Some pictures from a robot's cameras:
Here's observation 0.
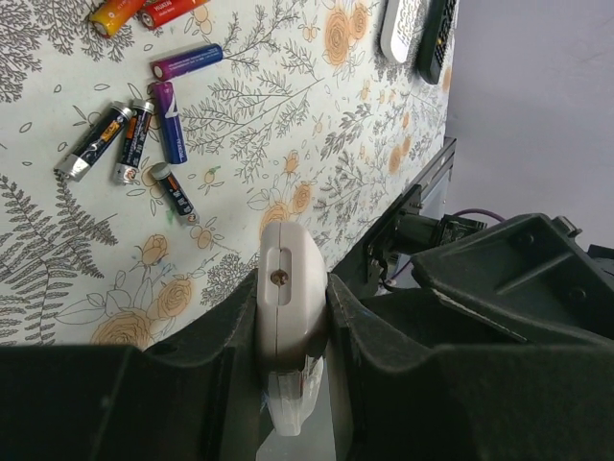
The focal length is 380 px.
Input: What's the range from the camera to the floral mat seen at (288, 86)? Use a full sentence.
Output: Looking through the camera, the floral mat seen at (288, 86) is about 286 mm away.
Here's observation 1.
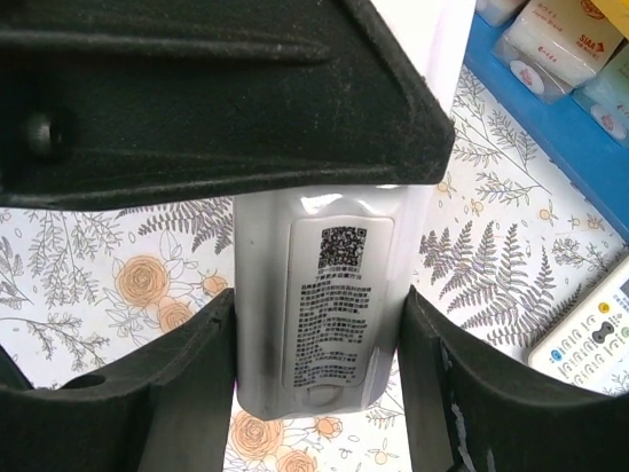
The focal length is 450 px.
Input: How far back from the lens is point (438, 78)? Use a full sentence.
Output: In camera coordinates, point (438, 78) has a depth of 88 mm.
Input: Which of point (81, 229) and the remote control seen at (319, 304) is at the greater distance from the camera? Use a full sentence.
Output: Of the two, point (81, 229) and the remote control seen at (319, 304), the farther is point (81, 229).
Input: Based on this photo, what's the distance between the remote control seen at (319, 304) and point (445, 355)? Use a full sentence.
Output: Between the remote control seen at (319, 304) and point (445, 355), the distance is 35 mm.
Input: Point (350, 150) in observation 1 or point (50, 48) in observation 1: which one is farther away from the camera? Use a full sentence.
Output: Of point (350, 150) in observation 1 and point (50, 48) in observation 1, the one sitting further away is point (350, 150) in observation 1.
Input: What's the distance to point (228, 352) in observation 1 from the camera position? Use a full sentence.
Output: In camera coordinates, point (228, 352) in observation 1 has a depth of 123 mm.
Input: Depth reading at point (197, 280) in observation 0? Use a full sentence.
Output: Relative to the camera, point (197, 280) in observation 0 sits at a depth of 258 mm.
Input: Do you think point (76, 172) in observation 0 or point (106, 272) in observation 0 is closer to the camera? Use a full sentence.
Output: Weighing point (76, 172) in observation 0 against point (106, 272) in observation 0 for camera distance, the nearer is point (76, 172) in observation 0.
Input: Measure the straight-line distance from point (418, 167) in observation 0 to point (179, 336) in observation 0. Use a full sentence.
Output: The distance separating point (418, 167) in observation 0 and point (179, 336) in observation 0 is roughly 583 mm.
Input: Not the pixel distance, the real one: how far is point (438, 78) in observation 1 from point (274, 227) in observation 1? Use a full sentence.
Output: Point (274, 227) in observation 1 lies at a distance from point (438, 78) in observation 1 of about 46 mm.
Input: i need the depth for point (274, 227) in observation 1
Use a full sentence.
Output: The distance between the camera and point (274, 227) in observation 1 comes out to 101 mm.
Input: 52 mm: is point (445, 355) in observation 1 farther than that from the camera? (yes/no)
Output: Yes.
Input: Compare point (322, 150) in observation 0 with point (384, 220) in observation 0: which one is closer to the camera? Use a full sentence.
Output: Comparing point (322, 150) in observation 0 with point (384, 220) in observation 0, the nearer to the camera is point (322, 150) in observation 0.
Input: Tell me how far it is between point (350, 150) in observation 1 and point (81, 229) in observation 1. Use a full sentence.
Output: The 3D distance between point (350, 150) in observation 1 and point (81, 229) in observation 1 comes to 335 mm.
